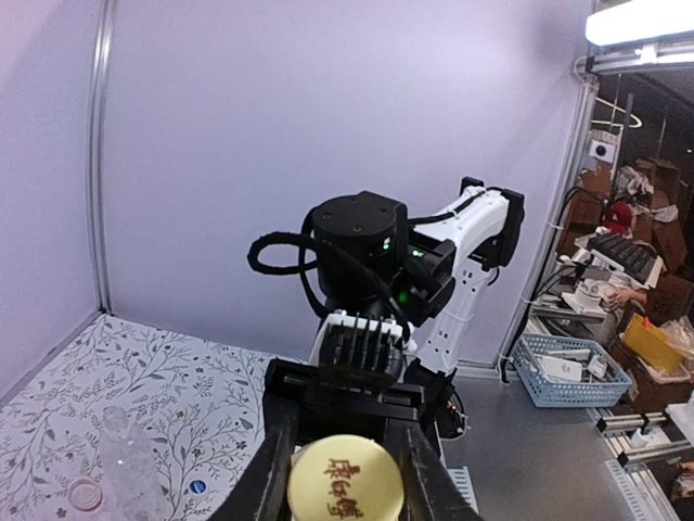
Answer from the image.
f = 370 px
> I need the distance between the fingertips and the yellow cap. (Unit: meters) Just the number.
0.017
